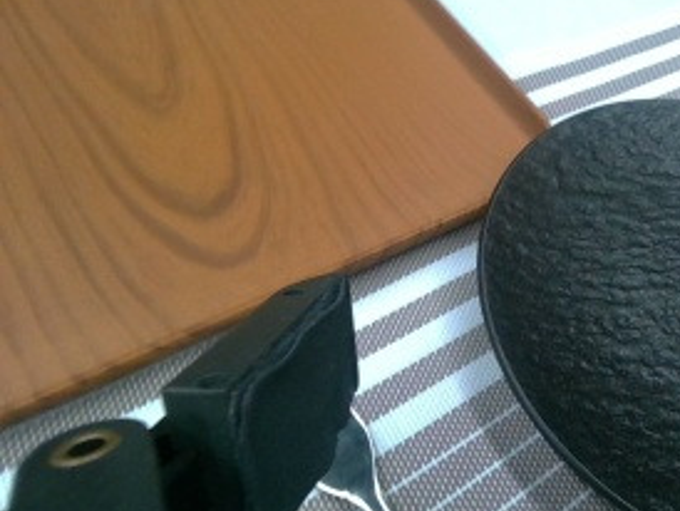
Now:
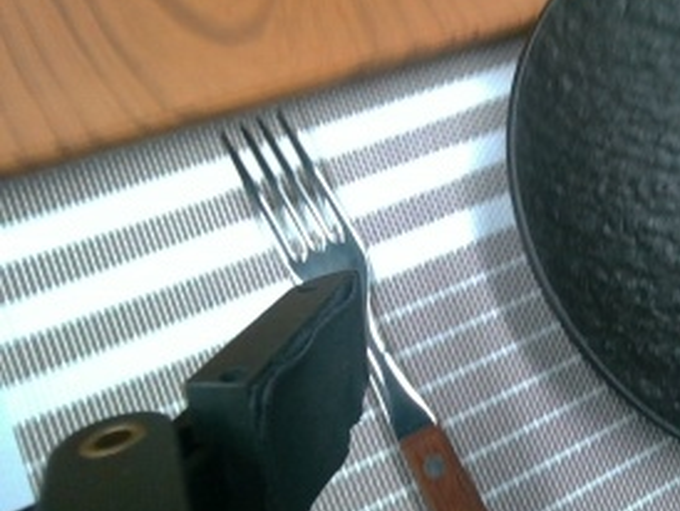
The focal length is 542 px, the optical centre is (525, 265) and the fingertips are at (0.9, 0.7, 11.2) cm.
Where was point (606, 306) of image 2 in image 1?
[600, 433]
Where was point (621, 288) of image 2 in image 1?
[610, 415]
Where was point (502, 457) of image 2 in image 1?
out of view
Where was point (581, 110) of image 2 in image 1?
[540, 268]
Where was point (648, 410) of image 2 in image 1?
out of view
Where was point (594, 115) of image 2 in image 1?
[551, 270]
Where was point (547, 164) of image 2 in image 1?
[520, 318]
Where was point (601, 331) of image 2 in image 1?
[601, 457]
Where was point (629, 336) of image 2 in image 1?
[628, 458]
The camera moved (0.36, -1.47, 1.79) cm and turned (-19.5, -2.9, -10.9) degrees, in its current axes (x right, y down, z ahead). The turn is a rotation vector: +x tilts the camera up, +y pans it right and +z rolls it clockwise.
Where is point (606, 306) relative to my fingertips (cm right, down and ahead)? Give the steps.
Same point in image 1: (600, 433)
Lens distortion: small
With the camera's turn undone = (600, 433) rotated by (19.5, 2.9, 10.9) degrees = (609, 258)
Disparity in y = 258 - 306 = -48 px
Pixels from centre = 258 - 265 = -7 px
Depth = (focal length · move down - pixels from centre · move ahead) / disparity = (542 · (-1.47) - (-7) · 1.79) / (-48) = (-796.74 - (-12.53)) / (-48) = -784.21 / (-48) = 16.3 cm
Right of the camera = (x - centre x) · depth / focal length = (606 - 525) · 16.3 / 542 = 2.4 cm
Down from the camera = (y - centre y) · depth / focal length = (306 - 265) · 16.3 / 542 = 1.2 cm
From the fingertips = (right, down, depth) - fingertips = (2.4, 1.2, 16.3) - (0.9, 0.7, 11.2) = (1.5, 0.5, 5.1) cm
Between the fingers? no
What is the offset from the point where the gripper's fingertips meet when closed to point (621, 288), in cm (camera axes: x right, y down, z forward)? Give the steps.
Same point in image 1: (610, 415)
Lens distortion: small
With the camera's turn undone = (610, 415) rotated by (19.5, 2.9, 10.9) degrees = (623, 244)
Disparity in y = 244 - 288 = -44 px
Pixels from centre = 244 - 265 = -21 px
Depth = (focal length · move down - pixels from centre · move ahead) / disparity = (542 · (-1.47) - (-21) · 1.79) / (-44) = (-796.74 - (-37.59)) / (-44) = -759.15 / (-44) = 17.3 cm
Right of the camera = (x - centre x) · depth / focal length = (621 - 525) · 17.3 / 542 = 3.1 cm
Down from the camera = (y - centre y) · depth / focal length = (288 - 265) · 17.3 / 542 = 0.7 cm
From the fingertips = (right, down, depth) - fingertips = (3.1, 0.7, 17.3) - (0.9, 0.7, 11.2) = (2.2, 0.0, 6.1) cm
Between the fingers? no
